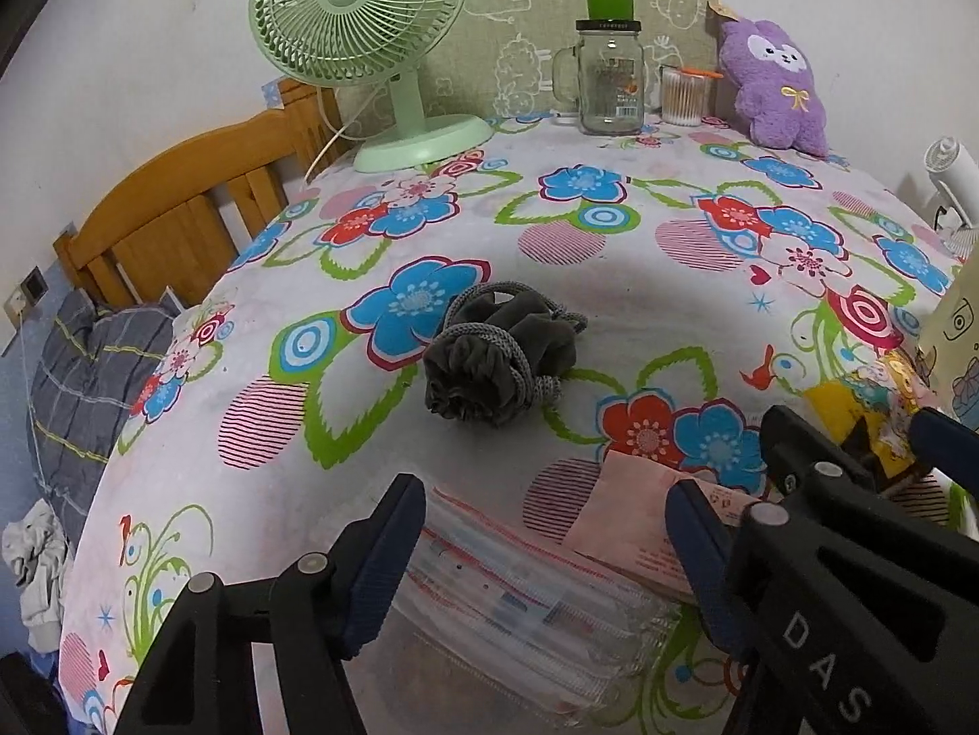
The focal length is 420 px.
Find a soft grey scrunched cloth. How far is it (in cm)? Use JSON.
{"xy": [495, 360], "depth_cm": 13.4}
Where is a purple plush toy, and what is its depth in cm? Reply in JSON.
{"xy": [761, 58], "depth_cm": 35.2}
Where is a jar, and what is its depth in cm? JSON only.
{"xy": [599, 73], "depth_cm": 35.5}
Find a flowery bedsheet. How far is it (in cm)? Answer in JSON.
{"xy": [734, 274], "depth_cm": 21.5}
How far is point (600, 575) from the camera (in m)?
0.117
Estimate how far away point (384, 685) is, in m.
0.094
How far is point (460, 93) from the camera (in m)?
0.481
